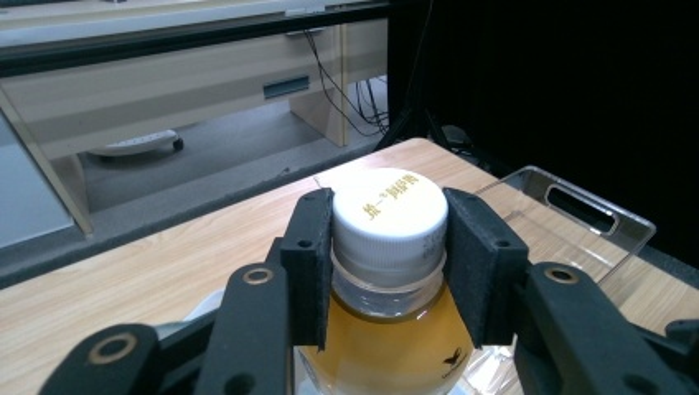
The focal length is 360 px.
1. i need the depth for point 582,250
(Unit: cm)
46 centimeters
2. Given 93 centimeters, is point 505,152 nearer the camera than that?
no
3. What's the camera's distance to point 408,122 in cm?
160 centimeters
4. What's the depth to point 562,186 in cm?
45 centimeters
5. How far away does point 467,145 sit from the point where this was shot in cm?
172 centimeters
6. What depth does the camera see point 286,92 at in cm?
156 centimeters
